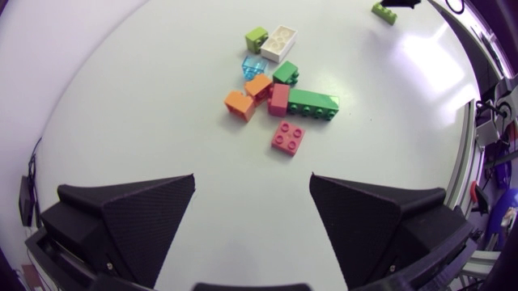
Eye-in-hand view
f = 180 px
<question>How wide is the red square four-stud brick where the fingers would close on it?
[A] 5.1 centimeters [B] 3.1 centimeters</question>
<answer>B</answer>
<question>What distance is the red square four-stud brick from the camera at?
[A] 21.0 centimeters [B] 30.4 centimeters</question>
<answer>A</answer>
